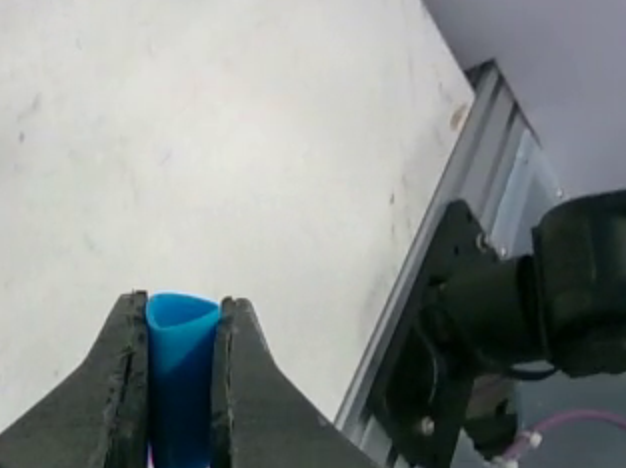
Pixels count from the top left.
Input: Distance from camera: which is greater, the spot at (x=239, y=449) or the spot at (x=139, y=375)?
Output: The spot at (x=139, y=375)
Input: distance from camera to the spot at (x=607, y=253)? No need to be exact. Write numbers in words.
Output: Sixteen inches
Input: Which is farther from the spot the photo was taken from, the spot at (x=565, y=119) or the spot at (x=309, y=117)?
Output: The spot at (x=565, y=119)
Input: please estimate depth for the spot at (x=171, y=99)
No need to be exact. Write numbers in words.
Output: Fifteen inches
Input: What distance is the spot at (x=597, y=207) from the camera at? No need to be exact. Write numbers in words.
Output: Seventeen inches
